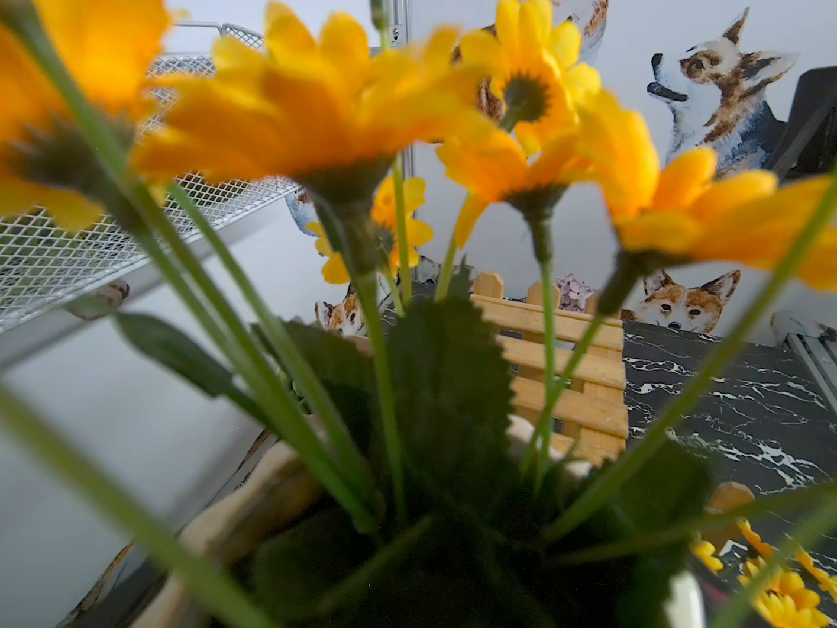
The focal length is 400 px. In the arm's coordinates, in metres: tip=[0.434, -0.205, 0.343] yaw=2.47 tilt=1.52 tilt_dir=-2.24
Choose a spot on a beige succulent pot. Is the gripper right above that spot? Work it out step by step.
Beige succulent pot: at (257, 522)
Where the gripper would land: below the image
Offset right in the image ≈ -0.031 m
Offset up in the image ≈ -0.012 m, after correcting for the viewing angle (in raw pixels, the point is above the landing spot)
Image right, in the arm's axes = (cos(yaw), sin(yaw)) = (cos(2.47), sin(2.47)) = (-0.783, 0.622)
Image up, in the arm's axes = (-sin(yaw), cos(yaw)) = (-0.622, -0.783)
Move = offset right × image right + offset up × image up = -0.031 × (-0.783, 0.622) + (-0.012) × (-0.622, -0.783) = (0.032, -0.010) m
New position = tip + move = (0.434, -0.205) + (0.032, -0.010) = (0.466, -0.215) m
Distance to move = √(0.032² + (-0.010)²) = 0.034 m
Lined up (within 0.02 m)? 0.034 ≥ 0.02, so no
